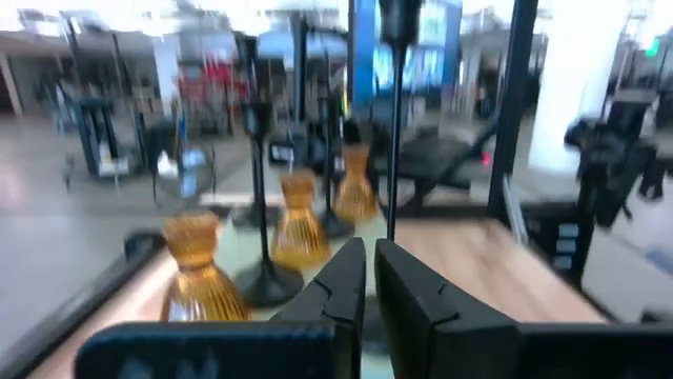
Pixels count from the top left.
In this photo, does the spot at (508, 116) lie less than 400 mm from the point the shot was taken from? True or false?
false
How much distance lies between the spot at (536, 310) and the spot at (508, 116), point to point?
439 mm
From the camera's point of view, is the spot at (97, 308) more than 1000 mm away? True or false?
false
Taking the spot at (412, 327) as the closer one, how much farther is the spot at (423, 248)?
445 mm
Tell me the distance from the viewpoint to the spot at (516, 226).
567 mm
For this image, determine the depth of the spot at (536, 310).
401 mm
